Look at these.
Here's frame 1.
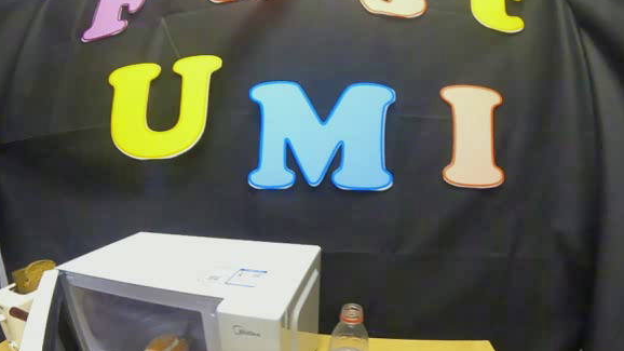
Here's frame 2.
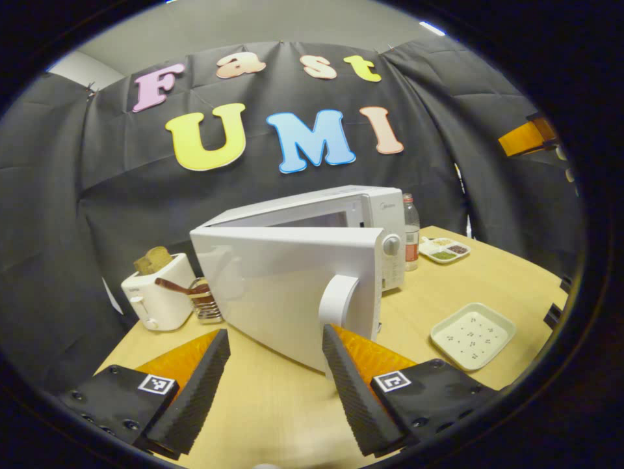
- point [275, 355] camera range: 32.0 cm.
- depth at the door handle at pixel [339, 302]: 15.5 cm.
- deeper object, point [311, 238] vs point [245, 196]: Point [245, 196].
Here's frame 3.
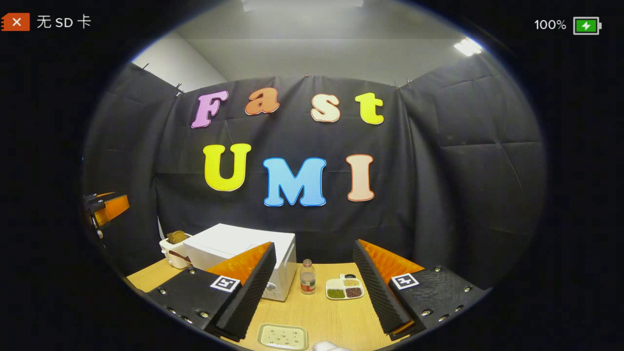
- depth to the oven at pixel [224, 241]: 47.6 cm.
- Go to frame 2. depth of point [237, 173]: 74.0 cm.
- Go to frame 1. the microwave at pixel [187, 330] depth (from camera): 53.7 cm.
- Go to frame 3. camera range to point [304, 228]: 82.6 cm.
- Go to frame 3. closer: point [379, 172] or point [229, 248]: Point [229, 248].
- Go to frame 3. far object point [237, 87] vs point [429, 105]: Point [237, 87].
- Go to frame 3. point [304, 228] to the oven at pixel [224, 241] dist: 45.6 cm.
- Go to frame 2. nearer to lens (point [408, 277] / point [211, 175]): Point [408, 277].
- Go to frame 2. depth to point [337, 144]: 84.6 cm.
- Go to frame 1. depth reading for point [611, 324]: 45.8 cm.
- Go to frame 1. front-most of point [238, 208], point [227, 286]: Point [227, 286].
